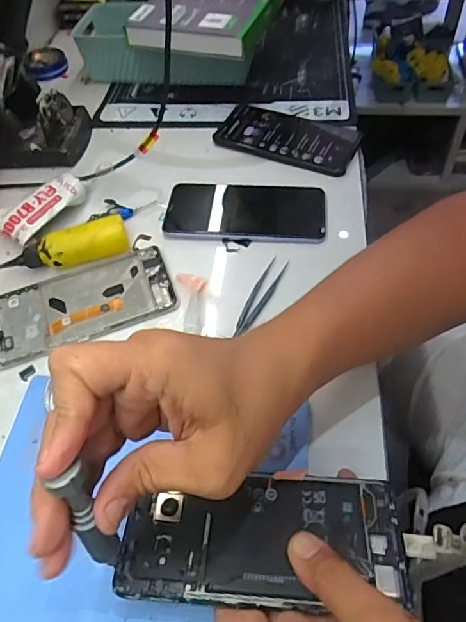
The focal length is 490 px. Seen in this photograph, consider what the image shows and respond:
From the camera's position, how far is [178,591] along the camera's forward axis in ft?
0.936

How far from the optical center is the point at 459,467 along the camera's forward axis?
0.509 m

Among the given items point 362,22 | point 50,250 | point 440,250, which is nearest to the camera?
point 440,250

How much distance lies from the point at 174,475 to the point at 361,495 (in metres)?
0.138

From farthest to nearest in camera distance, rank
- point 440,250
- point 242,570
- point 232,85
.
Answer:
point 232,85 > point 440,250 > point 242,570

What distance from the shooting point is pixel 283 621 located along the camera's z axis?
0.267 meters

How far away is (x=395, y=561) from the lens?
291 millimetres

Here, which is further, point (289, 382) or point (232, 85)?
point (232, 85)

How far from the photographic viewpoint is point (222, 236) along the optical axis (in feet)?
1.583

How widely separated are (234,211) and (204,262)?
71mm

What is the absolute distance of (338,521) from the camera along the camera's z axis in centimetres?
30.7

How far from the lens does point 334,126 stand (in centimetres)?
57.4

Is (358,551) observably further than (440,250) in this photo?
No

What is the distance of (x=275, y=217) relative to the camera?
1.677 ft

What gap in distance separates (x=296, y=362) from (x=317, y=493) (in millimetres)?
101

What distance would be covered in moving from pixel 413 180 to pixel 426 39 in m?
0.463

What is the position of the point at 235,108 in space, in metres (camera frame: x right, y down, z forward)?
(0.003, -0.258, 0.600)

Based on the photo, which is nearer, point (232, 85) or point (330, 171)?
point (330, 171)

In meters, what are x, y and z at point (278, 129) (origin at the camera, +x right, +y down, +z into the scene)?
(0.055, -0.220, 0.572)

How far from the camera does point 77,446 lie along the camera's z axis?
0.702 feet

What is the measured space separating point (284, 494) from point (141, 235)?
0.955 feet

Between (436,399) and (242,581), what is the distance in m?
0.386

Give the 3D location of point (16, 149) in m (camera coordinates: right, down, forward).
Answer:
(-0.254, -0.190, 0.560)
